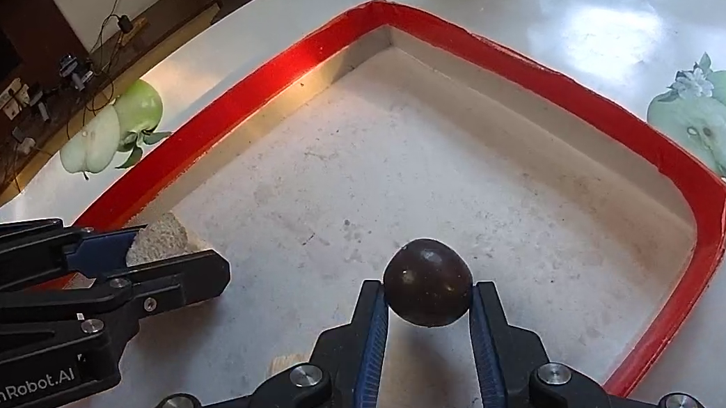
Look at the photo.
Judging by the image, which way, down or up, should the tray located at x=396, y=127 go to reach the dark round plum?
down

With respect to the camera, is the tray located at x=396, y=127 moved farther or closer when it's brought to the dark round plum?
closer

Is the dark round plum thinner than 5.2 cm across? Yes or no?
yes

